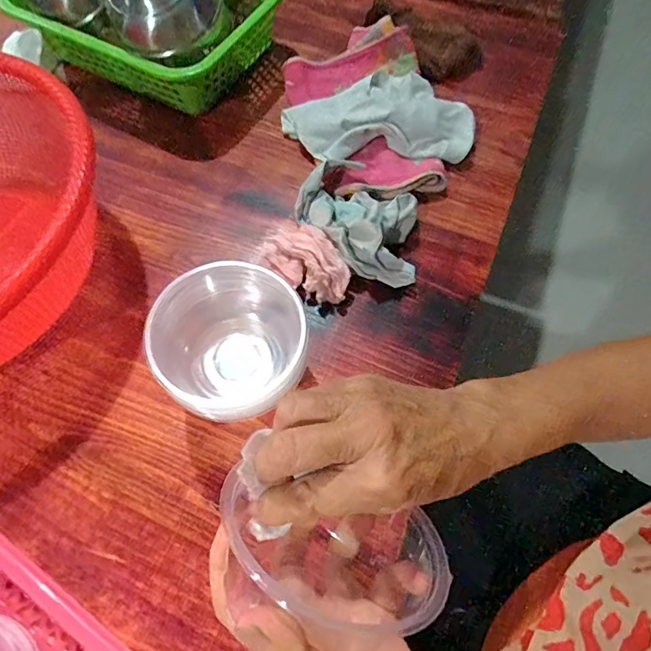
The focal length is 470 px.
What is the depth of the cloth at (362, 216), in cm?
45.9
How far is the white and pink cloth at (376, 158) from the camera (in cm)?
53.4
